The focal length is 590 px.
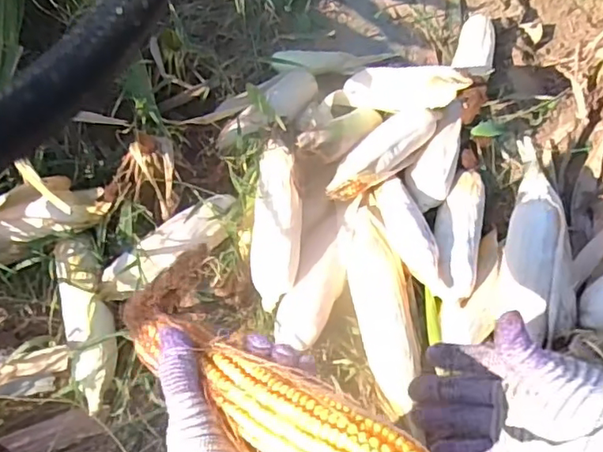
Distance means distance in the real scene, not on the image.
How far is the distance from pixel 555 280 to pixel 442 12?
55.5 cm

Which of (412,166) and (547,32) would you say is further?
(547,32)

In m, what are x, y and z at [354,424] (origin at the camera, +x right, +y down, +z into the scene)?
(0.032, 0.119, 0.352)

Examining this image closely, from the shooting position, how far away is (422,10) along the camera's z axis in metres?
1.047

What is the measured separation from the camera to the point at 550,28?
1.042 m

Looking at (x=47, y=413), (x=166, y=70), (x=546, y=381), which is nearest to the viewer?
(x=546, y=381)

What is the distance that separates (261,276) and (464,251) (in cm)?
25.4

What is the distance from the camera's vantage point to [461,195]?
0.793 m

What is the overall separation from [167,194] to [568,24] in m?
0.797

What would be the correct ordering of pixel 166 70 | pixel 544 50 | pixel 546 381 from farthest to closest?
1. pixel 544 50
2. pixel 166 70
3. pixel 546 381

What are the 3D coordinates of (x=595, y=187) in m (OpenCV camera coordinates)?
(0.418, -0.055, 0.854)

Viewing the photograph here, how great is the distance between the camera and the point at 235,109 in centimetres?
87.4

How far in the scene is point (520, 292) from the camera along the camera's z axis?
715 millimetres

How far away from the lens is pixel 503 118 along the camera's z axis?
36.41 inches

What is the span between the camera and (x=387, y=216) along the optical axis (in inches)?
29.98

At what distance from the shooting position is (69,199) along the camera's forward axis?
0.725 metres

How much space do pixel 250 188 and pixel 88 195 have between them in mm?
209

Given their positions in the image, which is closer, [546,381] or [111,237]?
[546,381]

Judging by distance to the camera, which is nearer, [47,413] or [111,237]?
[47,413]

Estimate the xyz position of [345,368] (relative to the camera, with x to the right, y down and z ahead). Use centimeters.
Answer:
(5.4, 17.7, 72.7)

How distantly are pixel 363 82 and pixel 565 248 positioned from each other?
365 millimetres

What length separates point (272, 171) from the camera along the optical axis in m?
0.750

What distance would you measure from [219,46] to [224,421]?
728mm
